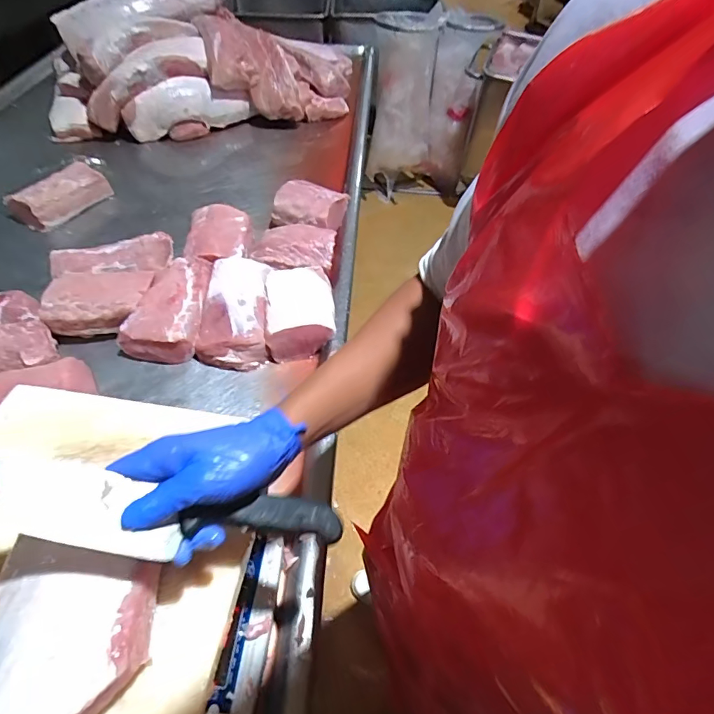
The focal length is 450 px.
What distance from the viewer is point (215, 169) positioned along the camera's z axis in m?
1.371

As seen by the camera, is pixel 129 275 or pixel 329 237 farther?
pixel 329 237

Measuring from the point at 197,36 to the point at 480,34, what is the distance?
169.3 centimetres

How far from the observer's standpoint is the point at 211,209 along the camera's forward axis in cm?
95.9

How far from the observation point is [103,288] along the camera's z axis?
0.786 meters

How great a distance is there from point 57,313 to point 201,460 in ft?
1.925

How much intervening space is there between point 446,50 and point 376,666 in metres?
2.616

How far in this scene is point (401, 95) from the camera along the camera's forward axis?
2294 mm

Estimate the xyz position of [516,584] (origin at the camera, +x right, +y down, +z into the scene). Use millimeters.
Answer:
(69, 98, 194)

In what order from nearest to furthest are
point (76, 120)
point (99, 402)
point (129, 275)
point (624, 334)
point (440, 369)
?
point (624, 334) → point (440, 369) → point (99, 402) → point (129, 275) → point (76, 120)

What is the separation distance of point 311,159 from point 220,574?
1.354 m

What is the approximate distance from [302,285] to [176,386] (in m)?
0.283

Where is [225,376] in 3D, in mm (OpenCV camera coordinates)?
(-220, 32, 749)

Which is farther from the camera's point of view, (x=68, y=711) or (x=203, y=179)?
(x=203, y=179)

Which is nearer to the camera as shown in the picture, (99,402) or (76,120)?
(99,402)

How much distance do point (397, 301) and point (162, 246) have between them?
25.17 inches

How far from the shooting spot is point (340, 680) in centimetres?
113.8

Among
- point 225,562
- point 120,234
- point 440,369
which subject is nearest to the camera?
point 440,369

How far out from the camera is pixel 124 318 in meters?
0.759

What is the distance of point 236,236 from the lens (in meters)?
0.916

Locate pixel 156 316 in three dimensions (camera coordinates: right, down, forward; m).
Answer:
(-0.332, -0.068, 0.743)

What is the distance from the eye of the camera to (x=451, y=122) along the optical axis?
2.492m

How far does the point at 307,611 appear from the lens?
1.662ft
